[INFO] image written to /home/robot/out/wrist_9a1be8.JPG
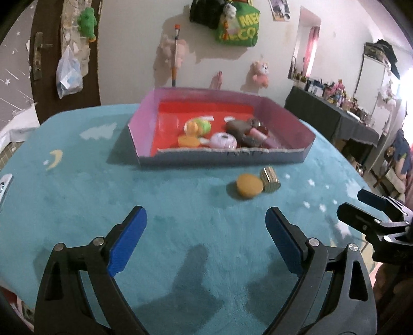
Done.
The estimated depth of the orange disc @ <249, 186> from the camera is 20.1 cm.
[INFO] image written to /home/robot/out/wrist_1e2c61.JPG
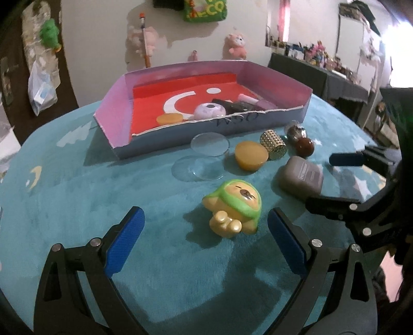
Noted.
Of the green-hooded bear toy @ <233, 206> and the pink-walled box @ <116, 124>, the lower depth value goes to the green-hooded bear toy.
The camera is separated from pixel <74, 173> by 16.6 cm.
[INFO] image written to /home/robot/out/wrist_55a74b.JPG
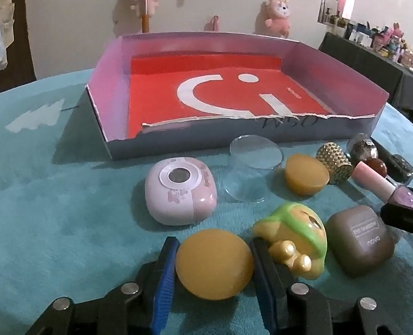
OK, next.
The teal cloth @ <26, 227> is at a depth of 13.0 cm.
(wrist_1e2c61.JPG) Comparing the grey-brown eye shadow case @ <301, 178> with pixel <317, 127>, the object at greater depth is pixel <317, 127>.
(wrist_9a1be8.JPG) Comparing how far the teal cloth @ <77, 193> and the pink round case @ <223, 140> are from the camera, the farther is the pink round case.
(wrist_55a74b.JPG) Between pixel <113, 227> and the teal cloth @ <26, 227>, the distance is 7.3 cm.
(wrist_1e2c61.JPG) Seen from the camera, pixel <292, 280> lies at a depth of 8.7 cm.
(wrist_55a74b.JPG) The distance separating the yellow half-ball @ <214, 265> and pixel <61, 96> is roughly 32.7 cm.
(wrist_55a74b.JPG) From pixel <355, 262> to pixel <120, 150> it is 18.4 cm.
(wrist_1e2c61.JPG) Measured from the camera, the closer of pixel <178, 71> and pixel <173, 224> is pixel <173, 224>.
